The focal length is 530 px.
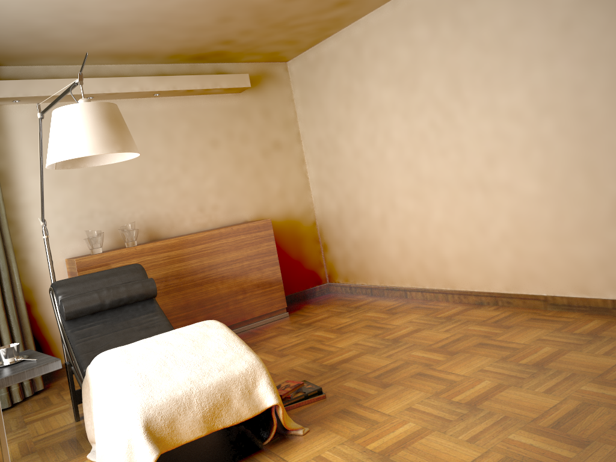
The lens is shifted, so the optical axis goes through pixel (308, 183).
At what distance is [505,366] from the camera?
107 inches

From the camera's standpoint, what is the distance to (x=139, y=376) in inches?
86.4

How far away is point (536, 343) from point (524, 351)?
0.14 metres

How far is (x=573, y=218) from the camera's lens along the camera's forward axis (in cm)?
331

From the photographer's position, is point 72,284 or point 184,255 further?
point 184,255

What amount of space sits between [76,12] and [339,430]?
9.64 feet

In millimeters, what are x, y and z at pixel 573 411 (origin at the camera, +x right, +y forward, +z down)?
(1063, 2127, 913)

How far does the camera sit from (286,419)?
92.4 inches

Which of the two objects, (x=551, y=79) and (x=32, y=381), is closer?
(x=551, y=79)

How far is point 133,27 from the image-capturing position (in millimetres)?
3857

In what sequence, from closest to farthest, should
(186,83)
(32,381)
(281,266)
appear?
(32,381), (186,83), (281,266)

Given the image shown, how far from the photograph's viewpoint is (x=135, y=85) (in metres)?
4.49

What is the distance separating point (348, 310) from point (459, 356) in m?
1.69

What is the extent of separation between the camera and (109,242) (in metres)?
4.45

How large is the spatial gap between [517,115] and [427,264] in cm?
147

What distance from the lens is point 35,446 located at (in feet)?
9.25

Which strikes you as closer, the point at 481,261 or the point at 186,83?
the point at 481,261

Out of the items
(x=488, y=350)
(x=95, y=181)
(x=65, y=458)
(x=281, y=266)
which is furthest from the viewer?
(x=281, y=266)

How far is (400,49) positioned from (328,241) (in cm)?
214

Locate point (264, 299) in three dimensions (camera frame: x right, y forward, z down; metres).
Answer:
(-0.38, 4.68, 1.02)

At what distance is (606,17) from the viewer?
9.81 feet

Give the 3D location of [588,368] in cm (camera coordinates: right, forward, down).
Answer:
(132, 250, 87)

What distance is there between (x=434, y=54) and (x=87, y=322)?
3031 mm
